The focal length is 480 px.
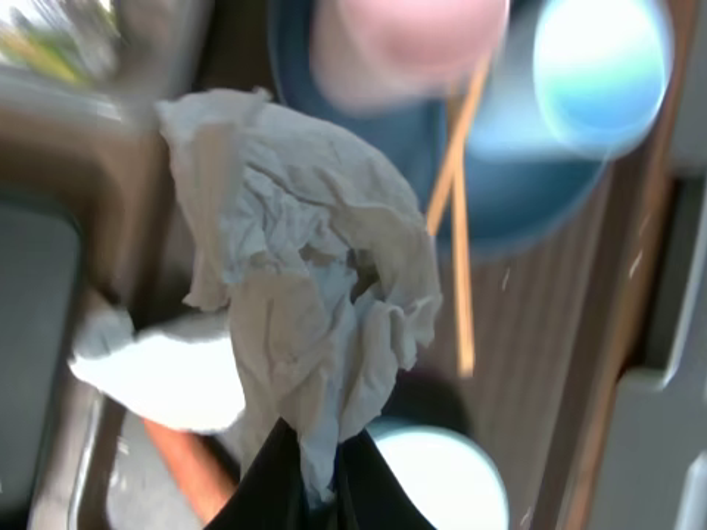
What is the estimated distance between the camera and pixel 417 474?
0.264 metres

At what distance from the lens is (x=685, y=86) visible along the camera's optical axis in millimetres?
357

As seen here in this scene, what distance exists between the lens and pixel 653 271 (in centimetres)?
35.8

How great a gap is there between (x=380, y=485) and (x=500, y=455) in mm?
289

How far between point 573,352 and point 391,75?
0.239 meters

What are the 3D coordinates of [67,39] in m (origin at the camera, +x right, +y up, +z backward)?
(-0.139, 0.110, -0.219)

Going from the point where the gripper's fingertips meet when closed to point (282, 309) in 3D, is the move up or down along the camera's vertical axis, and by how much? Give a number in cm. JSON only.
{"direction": "up", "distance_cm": 2.6}

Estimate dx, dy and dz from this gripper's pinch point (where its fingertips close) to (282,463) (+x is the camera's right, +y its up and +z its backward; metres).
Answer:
(-0.001, 0.005, 0.025)

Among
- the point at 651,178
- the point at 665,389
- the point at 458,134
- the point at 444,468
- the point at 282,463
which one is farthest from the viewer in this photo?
the point at 651,178

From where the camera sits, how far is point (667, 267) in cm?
35.2

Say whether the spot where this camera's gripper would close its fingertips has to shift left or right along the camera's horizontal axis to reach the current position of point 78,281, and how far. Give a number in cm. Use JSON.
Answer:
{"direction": "left", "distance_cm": 13.0}

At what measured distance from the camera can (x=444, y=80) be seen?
197 mm

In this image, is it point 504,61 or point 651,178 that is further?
point 651,178

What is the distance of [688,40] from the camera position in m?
0.356

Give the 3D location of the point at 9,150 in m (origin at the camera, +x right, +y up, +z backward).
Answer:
(-0.166, 0.055, -0.216)

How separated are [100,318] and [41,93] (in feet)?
0.373

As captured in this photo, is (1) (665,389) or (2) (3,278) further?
(1) (665,389)

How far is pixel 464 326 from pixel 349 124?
0.418 feet

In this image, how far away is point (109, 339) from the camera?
20.6 centimetres

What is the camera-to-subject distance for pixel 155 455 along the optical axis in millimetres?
247

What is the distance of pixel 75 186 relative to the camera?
22.8 cm

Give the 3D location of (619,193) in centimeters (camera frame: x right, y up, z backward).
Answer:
(17.9, 4.8, -33.9)

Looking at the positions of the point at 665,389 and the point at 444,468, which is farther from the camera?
the point at 665,389

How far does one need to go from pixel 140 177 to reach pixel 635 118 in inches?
9.53

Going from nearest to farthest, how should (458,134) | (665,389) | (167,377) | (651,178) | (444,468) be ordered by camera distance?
(167,377) → (458,134) → (444,468) → (665,389) → (651,178)

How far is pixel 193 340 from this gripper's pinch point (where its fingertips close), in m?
0.142

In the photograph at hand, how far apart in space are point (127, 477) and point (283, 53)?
23.2 cm
